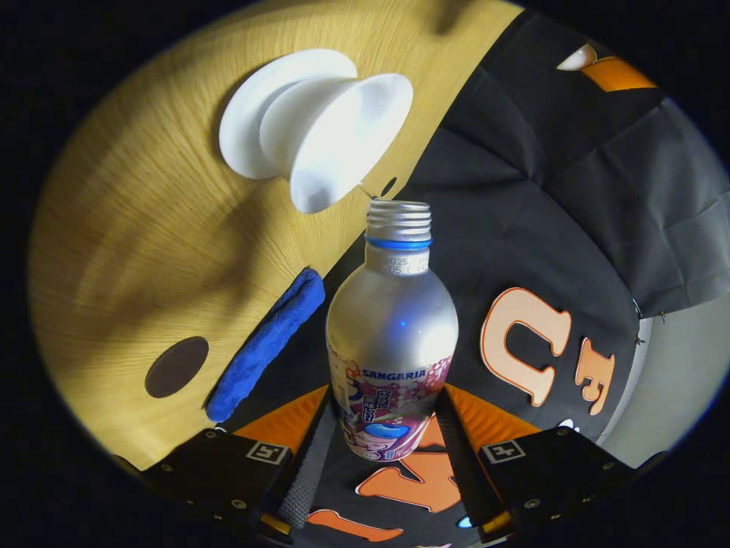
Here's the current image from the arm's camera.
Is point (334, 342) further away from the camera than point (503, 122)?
No

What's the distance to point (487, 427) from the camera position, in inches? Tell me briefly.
2.9 inches from the camera.

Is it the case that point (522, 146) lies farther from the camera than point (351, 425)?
Yes

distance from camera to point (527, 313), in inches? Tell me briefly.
Its depth is about 18.8 inches.

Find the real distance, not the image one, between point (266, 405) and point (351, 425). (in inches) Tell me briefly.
Just about 16.0 inches.

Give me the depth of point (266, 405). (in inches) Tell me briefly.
Looks like 15.7 inches.

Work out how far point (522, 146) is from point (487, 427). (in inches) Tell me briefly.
Estimated: 27.0 inches.

